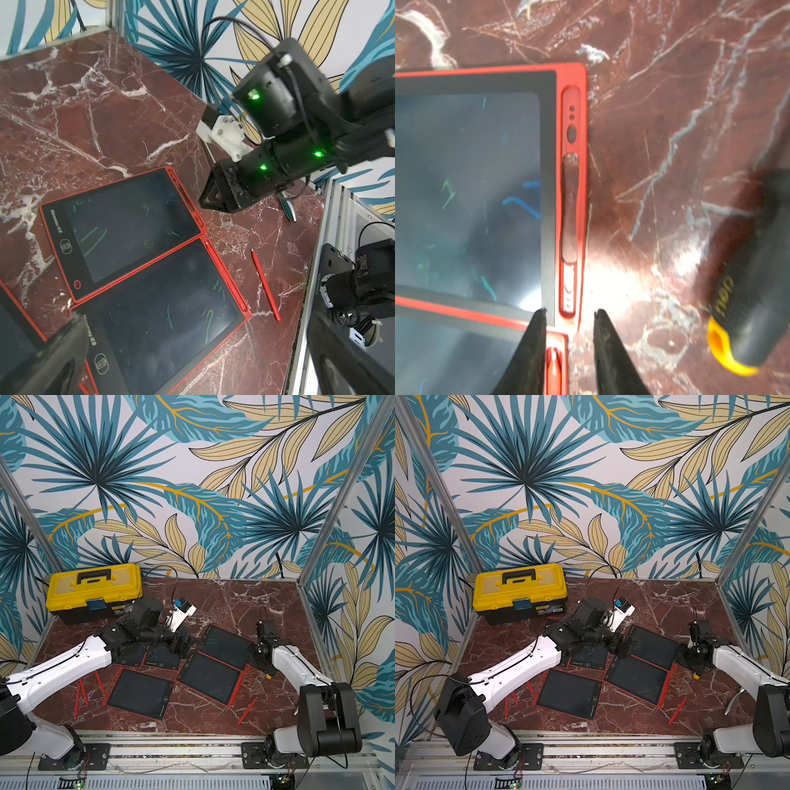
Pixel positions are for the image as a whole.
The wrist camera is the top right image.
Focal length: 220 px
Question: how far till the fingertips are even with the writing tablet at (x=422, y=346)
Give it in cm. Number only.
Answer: 3.9

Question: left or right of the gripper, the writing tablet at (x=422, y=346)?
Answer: left

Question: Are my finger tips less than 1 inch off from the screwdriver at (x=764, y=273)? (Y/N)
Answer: N

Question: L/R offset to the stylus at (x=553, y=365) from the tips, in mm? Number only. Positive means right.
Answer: -10

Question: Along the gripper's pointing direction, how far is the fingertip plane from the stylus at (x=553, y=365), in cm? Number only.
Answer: 2.1

